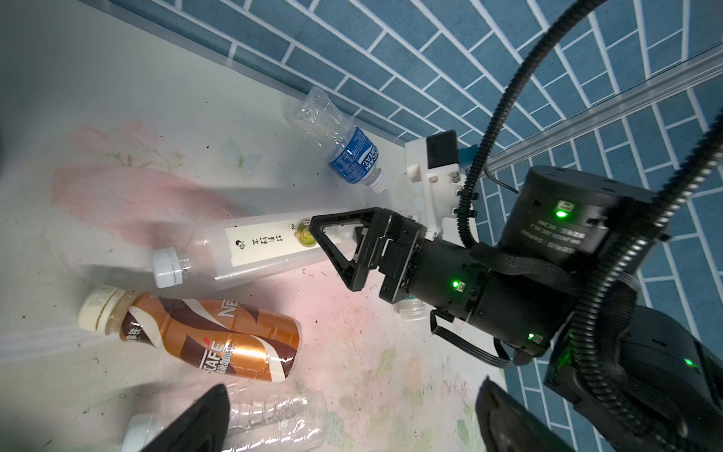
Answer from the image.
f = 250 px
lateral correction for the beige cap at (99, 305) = Left.
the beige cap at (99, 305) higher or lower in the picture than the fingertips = Higher.
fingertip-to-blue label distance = 0.310 metres.
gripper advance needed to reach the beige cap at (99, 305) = 0.092 metres.
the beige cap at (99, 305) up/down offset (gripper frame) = Down by 0.032 metres.
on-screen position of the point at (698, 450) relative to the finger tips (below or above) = Below.
